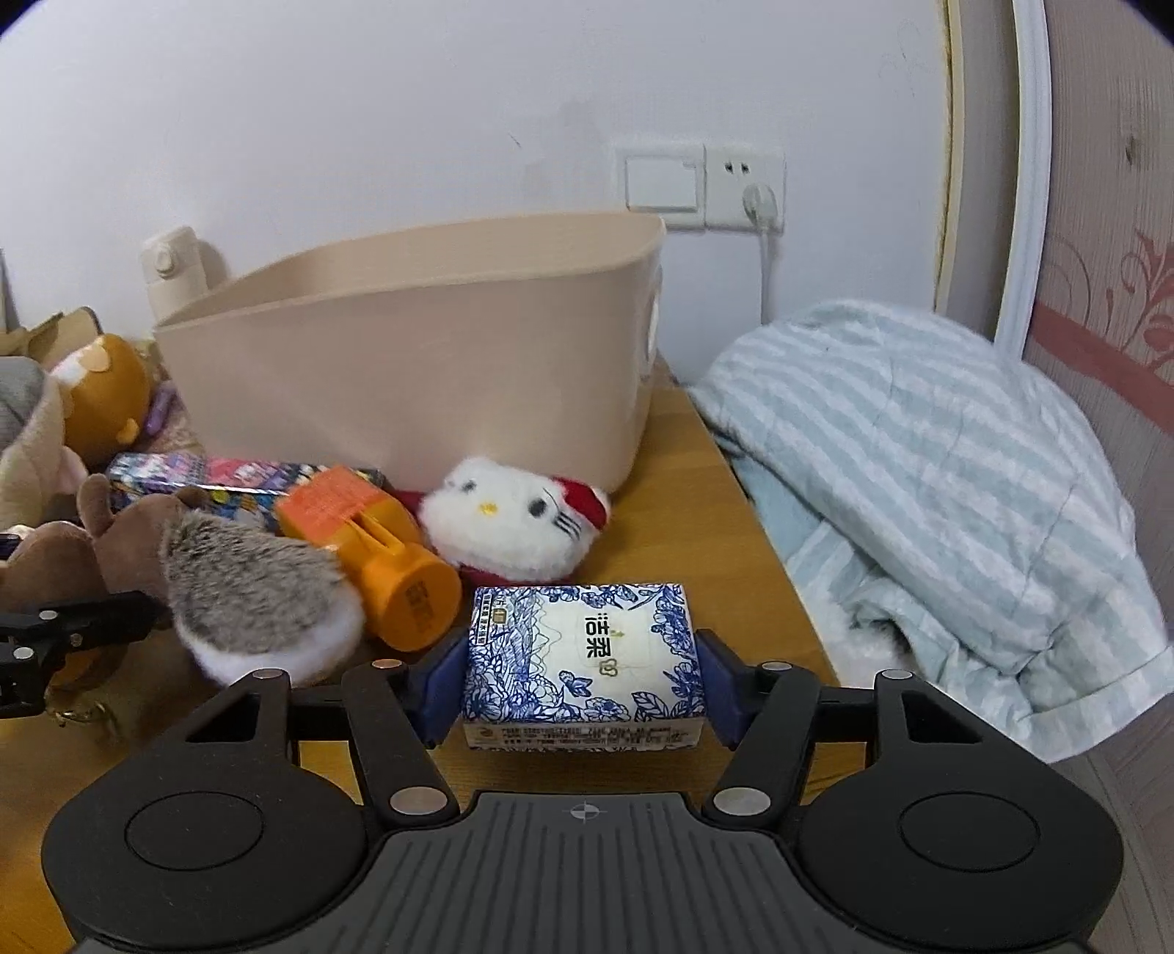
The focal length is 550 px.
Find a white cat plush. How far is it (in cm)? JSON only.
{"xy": [503, 525], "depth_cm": 19.3}
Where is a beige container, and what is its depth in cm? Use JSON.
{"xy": [409, 352], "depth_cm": 20.8}
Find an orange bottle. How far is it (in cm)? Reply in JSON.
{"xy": [409, 588], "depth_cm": 17.8}
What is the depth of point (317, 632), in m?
0.142
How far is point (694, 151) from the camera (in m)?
0.426
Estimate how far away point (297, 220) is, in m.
0.426
